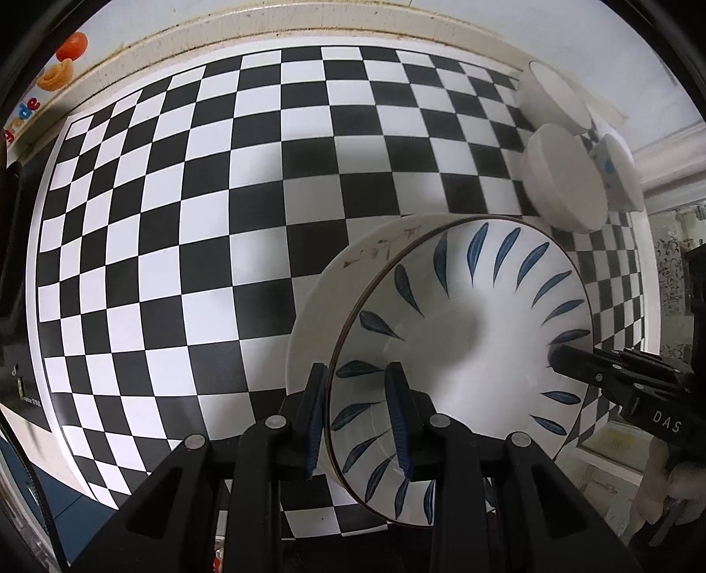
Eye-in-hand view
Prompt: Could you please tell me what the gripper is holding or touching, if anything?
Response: A white plate with blue markings

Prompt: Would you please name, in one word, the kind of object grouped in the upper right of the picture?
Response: Bowls

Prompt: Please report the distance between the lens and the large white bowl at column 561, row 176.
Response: 0.158 meters.

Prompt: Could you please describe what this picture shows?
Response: A black gripper is at a white dish with blue leaf-like marks, above another pale dish on a black and white checkered surface, with several bowls off to one side.

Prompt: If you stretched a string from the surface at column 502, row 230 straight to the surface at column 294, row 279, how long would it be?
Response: 0.131 meters.

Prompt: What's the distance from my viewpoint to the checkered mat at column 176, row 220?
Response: 0.167 meters.

